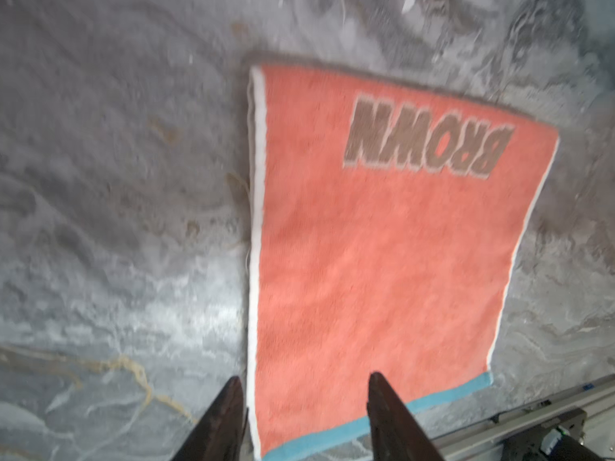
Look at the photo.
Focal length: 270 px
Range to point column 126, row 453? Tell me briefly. The depth of point column 126, row 453 is 6.0 in.
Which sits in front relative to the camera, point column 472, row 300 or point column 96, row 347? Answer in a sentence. Of point column 472, row 300 and point column 96, row 347, the one in front from the camera's view is point column 96, row 347.
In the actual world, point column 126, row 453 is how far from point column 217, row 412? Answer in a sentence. The estimated distance from point column 217, row 412 to point column 126, row 453 is 5.2 in.
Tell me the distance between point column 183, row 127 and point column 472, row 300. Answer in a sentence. Going straight from point column 183, row 127 to point column 472, row 300 covers 10.7 in.
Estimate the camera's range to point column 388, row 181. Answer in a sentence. From where the picture was taken, point column 388, row 181 is about 7.4 in away.
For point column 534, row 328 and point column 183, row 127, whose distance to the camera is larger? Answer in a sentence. Between point column 534, row 328 and point column 183, row 127, the one lying at greater depth is point column 534, row 328.
